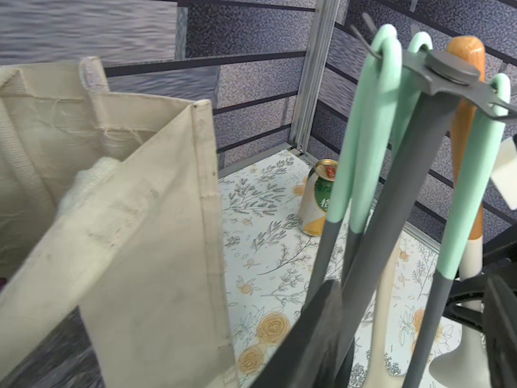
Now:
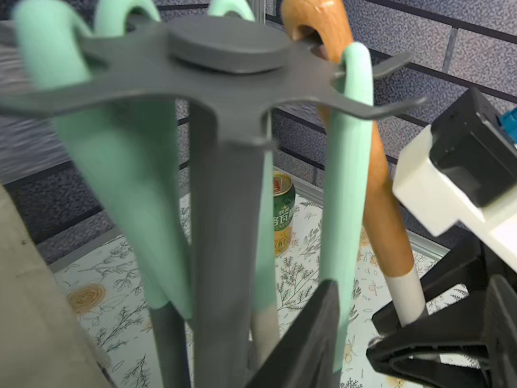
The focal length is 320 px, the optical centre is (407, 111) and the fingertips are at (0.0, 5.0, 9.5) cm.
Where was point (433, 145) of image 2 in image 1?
out of view
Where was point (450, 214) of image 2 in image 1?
out of view
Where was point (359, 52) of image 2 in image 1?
[504, 80]
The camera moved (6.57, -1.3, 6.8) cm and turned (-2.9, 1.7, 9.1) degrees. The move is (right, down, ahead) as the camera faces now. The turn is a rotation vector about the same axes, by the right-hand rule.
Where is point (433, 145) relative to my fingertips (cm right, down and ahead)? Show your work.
Same point in image 1: out of view, so can't triangulate
Depth: about 12.2 cm
Right of the camera = (x - centre x) * depth / focal length = (433 - 407) * 12.2 / 320 = 1.0 cm
Down from the camera = (y - centre y) * depth / focal length = (145 - 111) * 12.2 / 320 = 1.3 cm
Offset = (right, down, depth) - fingertips = (1.0, 1.3, 12.2) - (0.0, 5.0, 9.5) = (1.0, -3.7, 2.7) cm
Between the fingers? no
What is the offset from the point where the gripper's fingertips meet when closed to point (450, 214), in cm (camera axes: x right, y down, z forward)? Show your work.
Same point in image 1: out of view, so can't triangulate
Depth: about 12.3 cm
Right of the camera: about 1.6 cm
Down from the camera: about 3.7 cm
Offset = (right, down, depth) - fingertips = (1.6, 3.7, 12.3) - (0.0, 5.0, 9.5) = (1.6, -1.3, 2.8) cm
Between the fingers? no
